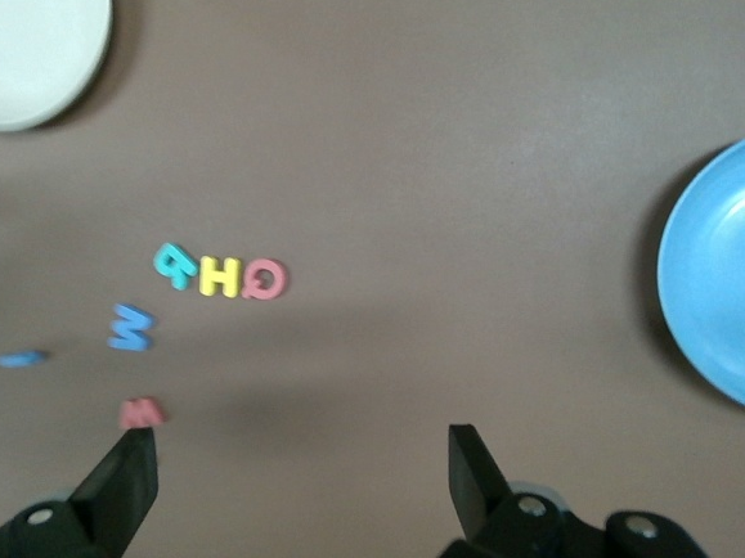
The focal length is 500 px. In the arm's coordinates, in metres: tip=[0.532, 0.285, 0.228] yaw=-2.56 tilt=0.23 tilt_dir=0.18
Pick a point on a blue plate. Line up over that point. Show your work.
Blue plate: pixel (700, 274)
Where the gripper would land: (381, 318)
Offset right in the image ≈ 0.222 m
Offset up in the image ≈ 0.036 m
Image right, in the arm's axes = (cos(yaw), sin(yaw)) = (cos(-2.56), sin(-2.56)) = (-0.836, -0.549)
Image up, in the arm's axes = (-sin(yaw), cos(yaw)) = (0.549, -0.836)
Move = offset right × image right + offset up × image up = 0.222 × (-0.836, -0.549) + 0.036 × (0.549, -0.836) = (-0.166, -0.152) m
Target = tip + move = (0.532, 0.285) + (-0.166, -0.152) = (0.366, 0.133) m
Distance to move = √((-0.166)² + (-0.152)²) = 0.225 m
Already lined up (within 0.02 m)? 0.225 ≥ 0.02, so no
